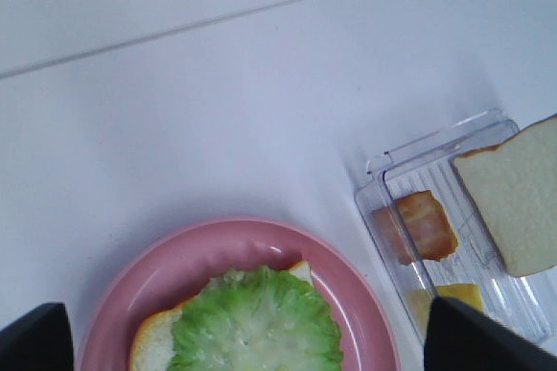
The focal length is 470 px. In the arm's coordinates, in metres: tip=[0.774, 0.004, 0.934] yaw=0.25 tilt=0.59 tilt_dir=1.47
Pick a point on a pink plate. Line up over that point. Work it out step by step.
Pink plate: pixel (176, 266)
Spot straight below the gripper: (174, 311)
Error right in the picture ≈ 0.001 m
Error up in the picture ≈ 0.030 m
Picture right, in the arm's axes = (cos(yaw), sin(yaw)) = (cos(0.25), sin(0.25)) = (0.969, 0.247)
Picture up, in the arm's axes = (-sin(yaw), cos(yaw)) = (-0.247, 0.969)
Move = error right · picture right + error up · picture up = 0.001 · (0.969, 0.247) + 0.030 · (-0.247, 0.969) = (-0.006, 0.029) m
Target = tip + move = (0.774, 0.004) + (-0.006, 0.029) = (0.768, 0.033) m
Distance to move = √((-0.006)² + 0.029²) = 0.030 m
Lined up already (within 0.02 m)? 0.030 ≥ 0.02, so no
